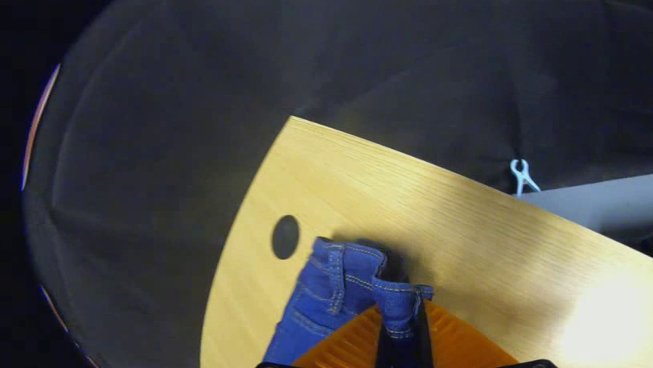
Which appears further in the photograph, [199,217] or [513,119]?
[513,119]

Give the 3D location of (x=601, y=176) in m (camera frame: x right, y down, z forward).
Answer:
(0.816, -0.045, 0.442)

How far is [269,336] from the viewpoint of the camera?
0.811 feet

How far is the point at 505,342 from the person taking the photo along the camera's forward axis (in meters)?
0.10

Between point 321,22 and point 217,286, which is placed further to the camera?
point 217,286

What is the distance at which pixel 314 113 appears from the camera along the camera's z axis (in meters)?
0.39

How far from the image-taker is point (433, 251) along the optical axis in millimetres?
161

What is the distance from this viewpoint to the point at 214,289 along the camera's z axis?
0.38m

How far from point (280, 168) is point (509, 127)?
1.584 ft

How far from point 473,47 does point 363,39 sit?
170 mm

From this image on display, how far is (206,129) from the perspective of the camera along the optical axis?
297 mm

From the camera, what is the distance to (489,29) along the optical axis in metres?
0.26

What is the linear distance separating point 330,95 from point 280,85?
7.9cm

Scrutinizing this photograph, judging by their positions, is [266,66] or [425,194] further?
[266,66]

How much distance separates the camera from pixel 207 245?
35.3 centimetres

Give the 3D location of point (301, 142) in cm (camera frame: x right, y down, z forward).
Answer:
(-3.4, -6.1, 33.3)

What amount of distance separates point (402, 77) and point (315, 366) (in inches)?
15.47

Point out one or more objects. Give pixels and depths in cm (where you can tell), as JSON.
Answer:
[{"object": "small pale clip", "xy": [522, 175], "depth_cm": 56.9}, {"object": "table", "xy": [527, 264]}, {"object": "waist", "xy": [354, 272]}]
